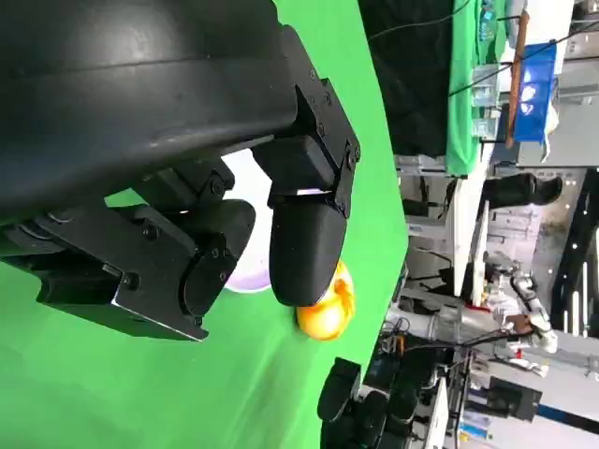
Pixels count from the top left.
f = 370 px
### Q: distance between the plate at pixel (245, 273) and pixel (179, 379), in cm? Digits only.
10.1

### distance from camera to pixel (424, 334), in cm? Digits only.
284.8

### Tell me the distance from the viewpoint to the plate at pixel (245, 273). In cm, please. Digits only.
33.3

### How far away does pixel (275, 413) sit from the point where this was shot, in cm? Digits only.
41.6

